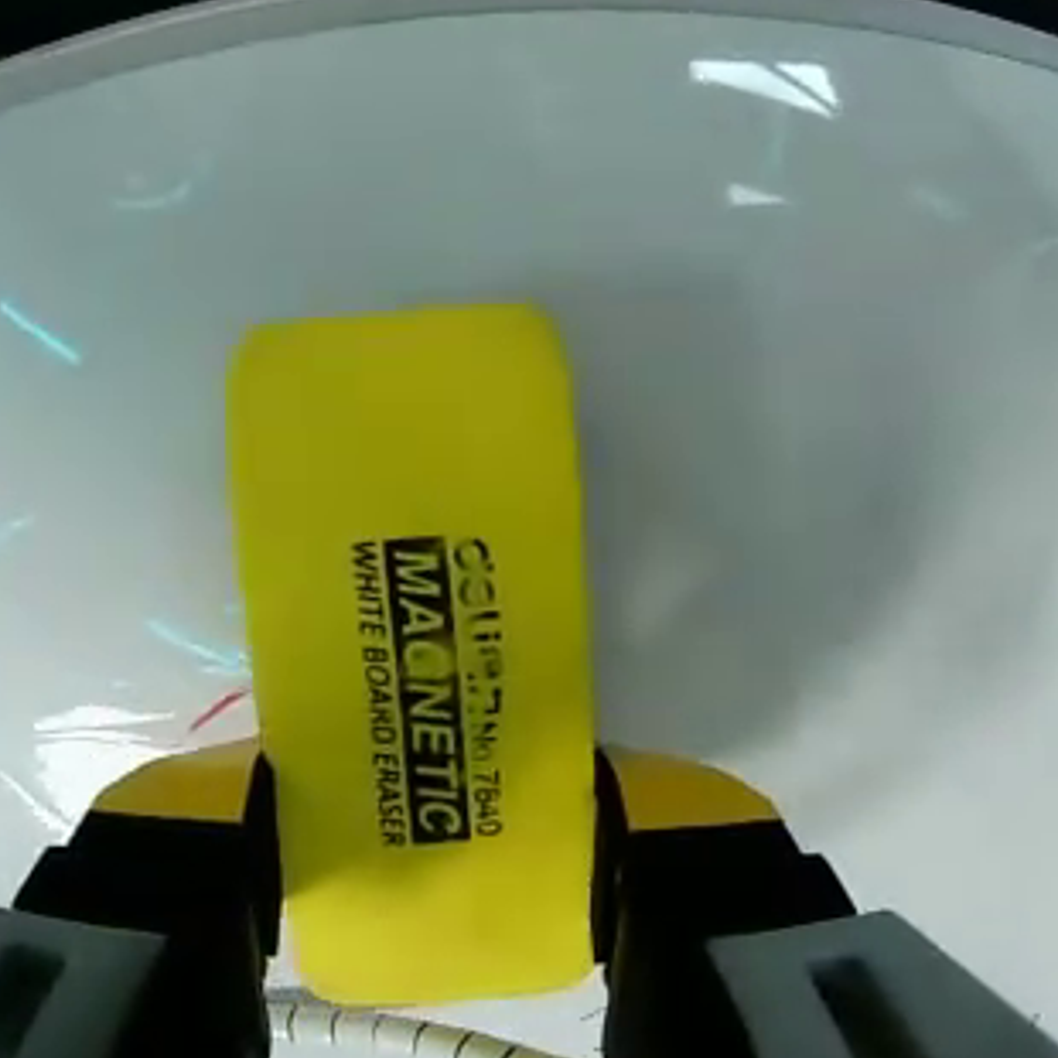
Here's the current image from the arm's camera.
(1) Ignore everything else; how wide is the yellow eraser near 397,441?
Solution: 4.6 centimeters
